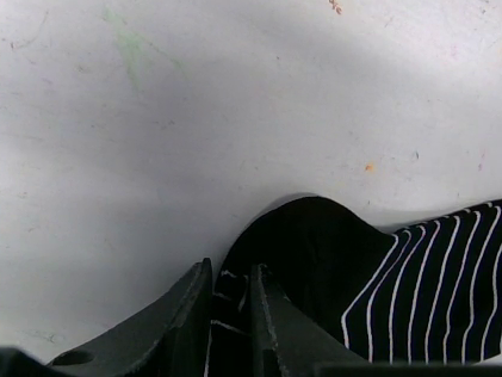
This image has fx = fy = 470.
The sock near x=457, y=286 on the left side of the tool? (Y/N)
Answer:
N
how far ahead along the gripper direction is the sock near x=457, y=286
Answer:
2.4 cm in the pointing direction.
